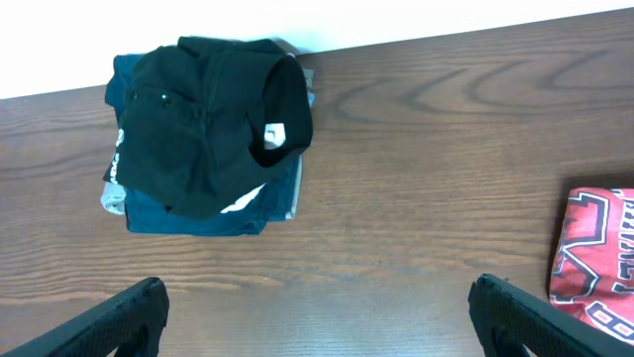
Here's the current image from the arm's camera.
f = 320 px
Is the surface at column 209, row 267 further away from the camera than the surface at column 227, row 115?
Yes.
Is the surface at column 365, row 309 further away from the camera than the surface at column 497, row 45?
No.
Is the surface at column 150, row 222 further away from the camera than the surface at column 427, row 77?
No.
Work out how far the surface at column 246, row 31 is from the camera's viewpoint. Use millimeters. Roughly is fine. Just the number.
467
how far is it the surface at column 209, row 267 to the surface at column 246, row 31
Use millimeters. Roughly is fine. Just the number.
346
